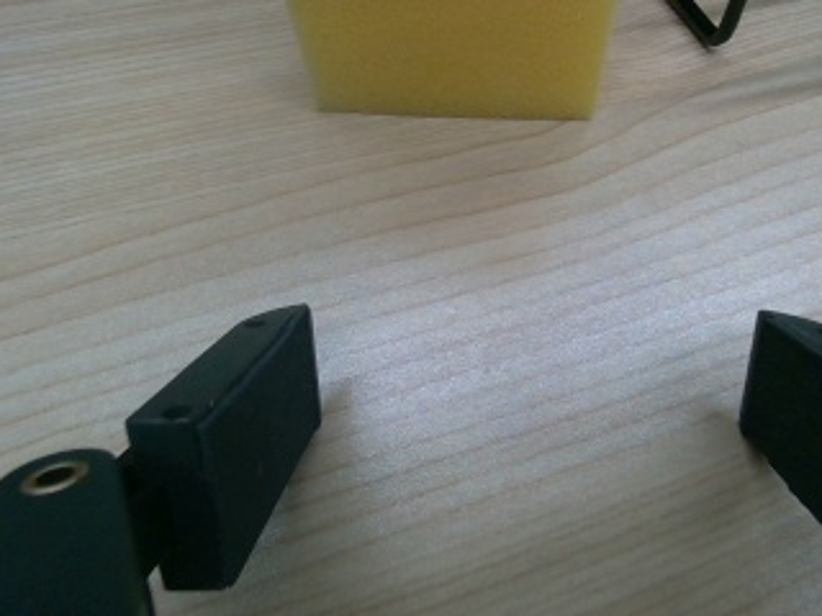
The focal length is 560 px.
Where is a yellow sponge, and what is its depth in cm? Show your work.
Position in the image: (494, 57)
Opposite edges: (306, 59), (602, 59)
Apparent span = 602 - 306 = 296 px
True span ≈ 6.6 cm
Distance = focal length × true span / apparent span = 560 × 6.6 / 296 = 12.5 cm
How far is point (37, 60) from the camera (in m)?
0.148
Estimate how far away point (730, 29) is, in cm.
14.5
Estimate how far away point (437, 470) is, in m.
0.099
